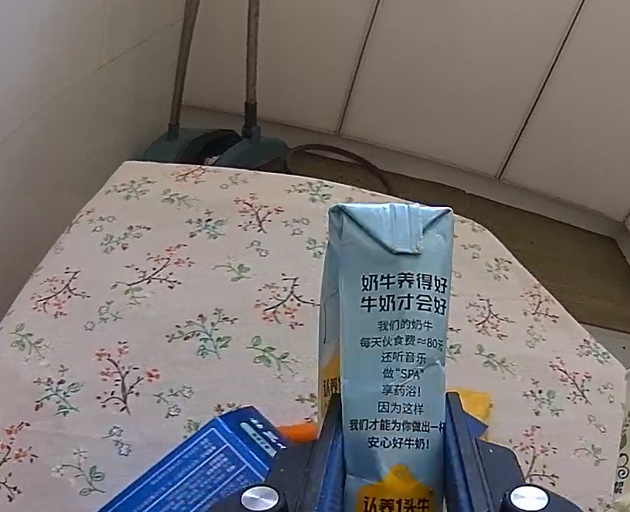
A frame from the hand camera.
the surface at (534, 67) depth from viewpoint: 90.4 cm
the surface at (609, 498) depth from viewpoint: 30.5 cm
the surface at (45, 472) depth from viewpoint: 25.7 cm
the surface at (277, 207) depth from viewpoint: 49.6 cm
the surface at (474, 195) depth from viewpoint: 116.1 cm
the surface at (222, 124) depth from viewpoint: 108.6 cm
